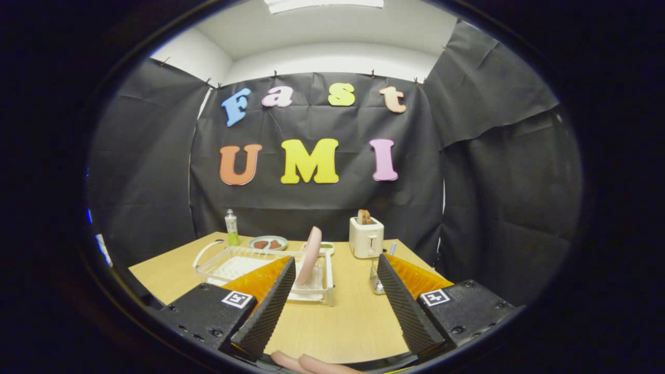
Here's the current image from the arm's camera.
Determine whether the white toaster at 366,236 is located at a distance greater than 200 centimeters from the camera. nope
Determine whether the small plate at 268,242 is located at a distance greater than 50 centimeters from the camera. yep
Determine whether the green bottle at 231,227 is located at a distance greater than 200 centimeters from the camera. nope
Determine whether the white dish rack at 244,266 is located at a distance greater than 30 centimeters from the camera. yep
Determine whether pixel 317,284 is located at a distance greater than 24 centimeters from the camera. yep
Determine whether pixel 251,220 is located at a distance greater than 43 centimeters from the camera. yep
